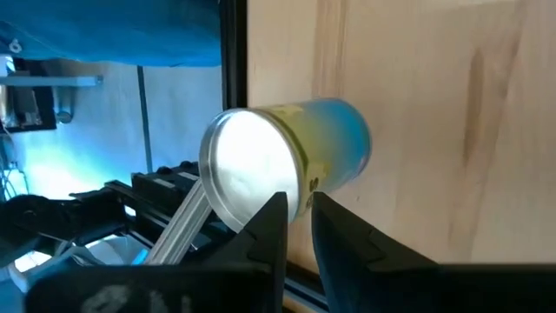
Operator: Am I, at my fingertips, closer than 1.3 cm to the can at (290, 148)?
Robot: no
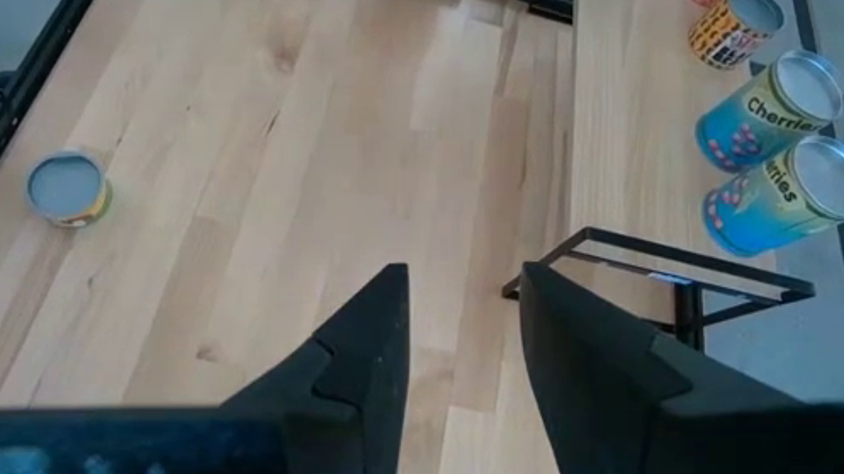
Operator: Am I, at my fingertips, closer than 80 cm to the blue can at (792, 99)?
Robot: yes
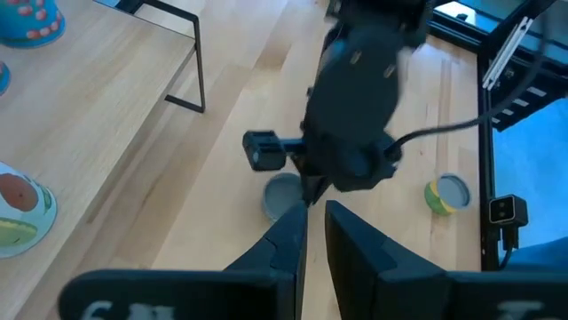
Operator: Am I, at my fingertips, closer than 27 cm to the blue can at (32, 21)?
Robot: no
